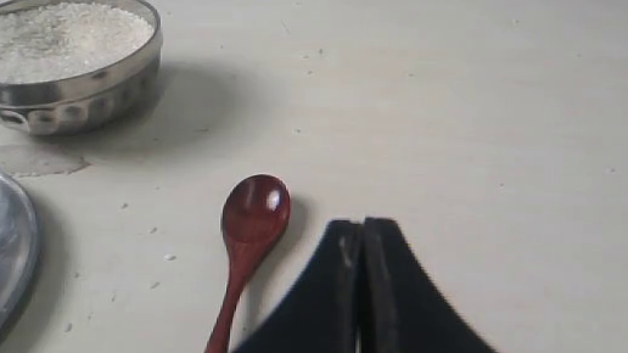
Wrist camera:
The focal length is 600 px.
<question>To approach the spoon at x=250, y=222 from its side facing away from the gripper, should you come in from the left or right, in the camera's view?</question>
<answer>Left</answer>
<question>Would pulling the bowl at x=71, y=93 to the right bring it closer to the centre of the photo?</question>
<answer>Yes</answer>
